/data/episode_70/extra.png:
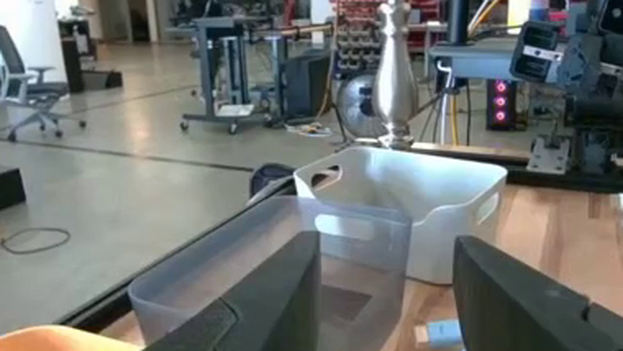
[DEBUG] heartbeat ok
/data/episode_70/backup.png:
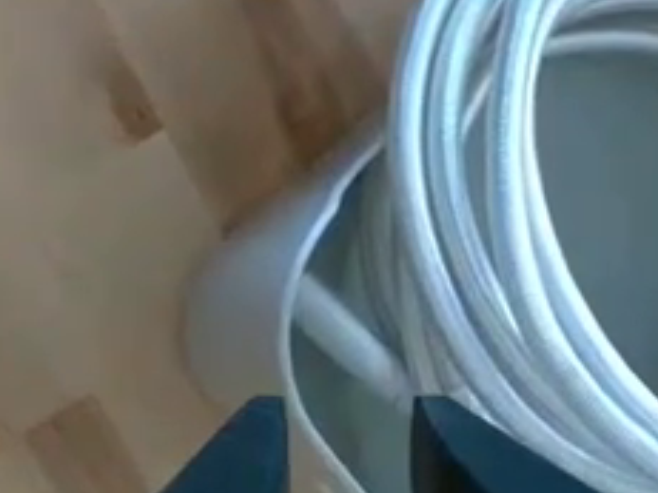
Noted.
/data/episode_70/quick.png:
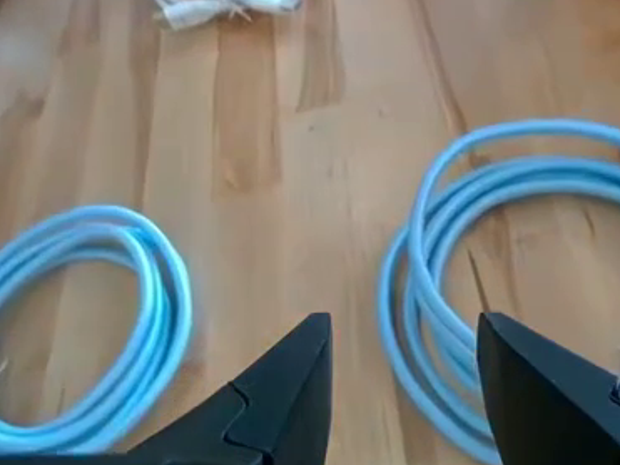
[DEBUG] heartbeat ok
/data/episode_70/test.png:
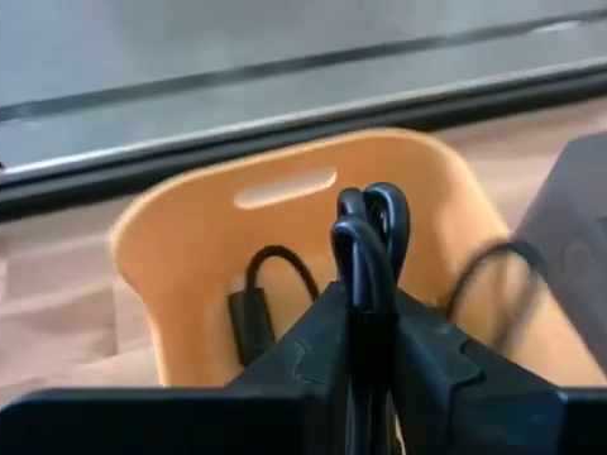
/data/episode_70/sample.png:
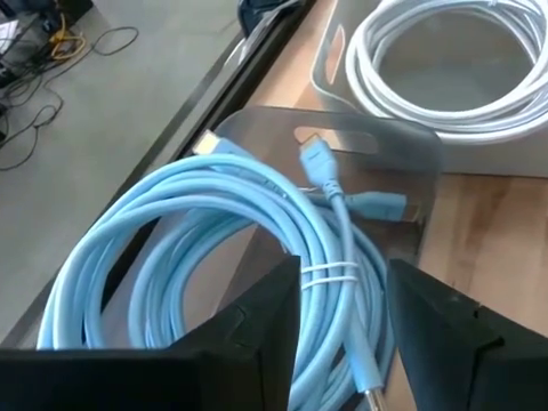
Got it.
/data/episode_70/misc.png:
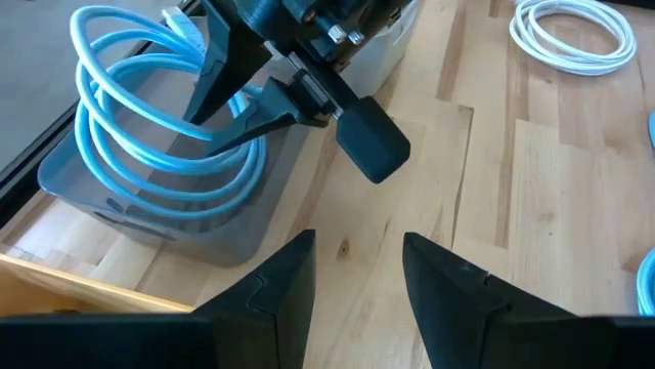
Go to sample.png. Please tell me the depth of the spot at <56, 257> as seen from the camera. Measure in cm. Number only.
179.3
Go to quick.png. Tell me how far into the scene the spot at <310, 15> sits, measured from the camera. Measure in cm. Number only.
37.4
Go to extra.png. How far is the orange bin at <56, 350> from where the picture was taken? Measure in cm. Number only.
29.8
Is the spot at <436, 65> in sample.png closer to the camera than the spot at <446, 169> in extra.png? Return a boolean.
true
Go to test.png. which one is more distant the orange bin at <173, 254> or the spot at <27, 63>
spot at <27, 63>
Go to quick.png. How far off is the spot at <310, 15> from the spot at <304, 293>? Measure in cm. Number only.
20.7
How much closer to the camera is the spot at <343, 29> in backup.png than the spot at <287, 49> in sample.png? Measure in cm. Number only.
15.9
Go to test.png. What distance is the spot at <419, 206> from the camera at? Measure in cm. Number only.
19.7
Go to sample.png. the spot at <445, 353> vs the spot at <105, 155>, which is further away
spot at <105, 155>
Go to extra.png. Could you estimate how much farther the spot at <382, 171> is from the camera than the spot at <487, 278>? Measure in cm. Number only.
51.8
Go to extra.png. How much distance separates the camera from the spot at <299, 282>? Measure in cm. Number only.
8.3
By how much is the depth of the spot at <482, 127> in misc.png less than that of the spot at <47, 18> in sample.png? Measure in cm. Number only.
271.4
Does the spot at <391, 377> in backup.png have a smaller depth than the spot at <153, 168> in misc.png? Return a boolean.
true
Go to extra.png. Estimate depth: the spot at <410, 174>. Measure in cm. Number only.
58.8
